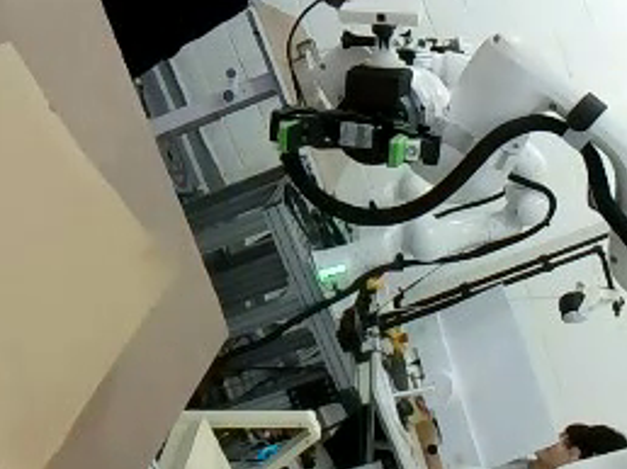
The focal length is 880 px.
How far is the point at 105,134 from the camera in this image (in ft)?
2.855

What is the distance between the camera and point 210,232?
8.227 feet

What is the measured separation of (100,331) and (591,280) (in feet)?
8.818

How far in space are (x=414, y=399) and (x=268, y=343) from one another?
498 mm

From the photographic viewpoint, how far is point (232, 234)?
8.133 feet

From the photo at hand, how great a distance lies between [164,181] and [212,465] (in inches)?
22.51

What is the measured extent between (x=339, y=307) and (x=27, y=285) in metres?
2.184

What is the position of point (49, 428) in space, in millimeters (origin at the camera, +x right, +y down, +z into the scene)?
(-120, 88, 383)

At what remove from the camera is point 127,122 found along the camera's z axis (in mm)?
948

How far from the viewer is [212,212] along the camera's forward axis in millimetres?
2831

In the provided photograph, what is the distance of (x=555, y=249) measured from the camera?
9.665 ft

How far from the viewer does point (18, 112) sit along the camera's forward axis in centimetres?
48.6

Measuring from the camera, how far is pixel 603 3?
12.696 ft

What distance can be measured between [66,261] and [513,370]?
88.01 inches

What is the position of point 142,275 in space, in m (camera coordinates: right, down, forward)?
(-0.113, 0.027, 0.573)

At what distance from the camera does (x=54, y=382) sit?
16.04 inches

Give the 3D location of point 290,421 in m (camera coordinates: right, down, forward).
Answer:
(-0.039, 0.318, 1.481)

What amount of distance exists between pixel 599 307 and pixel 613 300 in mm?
60
